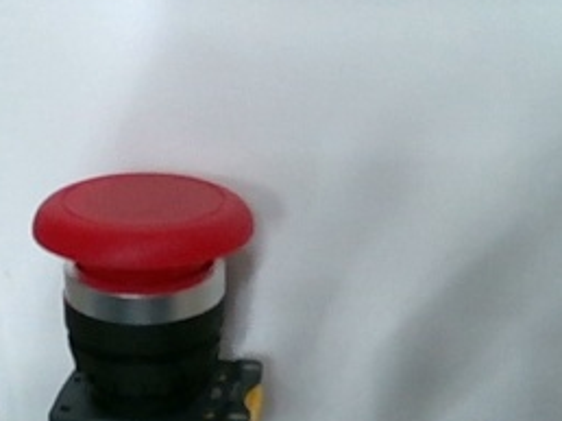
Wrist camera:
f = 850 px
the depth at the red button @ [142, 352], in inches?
7.1in

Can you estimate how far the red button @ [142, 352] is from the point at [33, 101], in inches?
2.7in

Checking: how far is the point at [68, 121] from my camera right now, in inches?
8.0in

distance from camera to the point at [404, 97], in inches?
7.5in

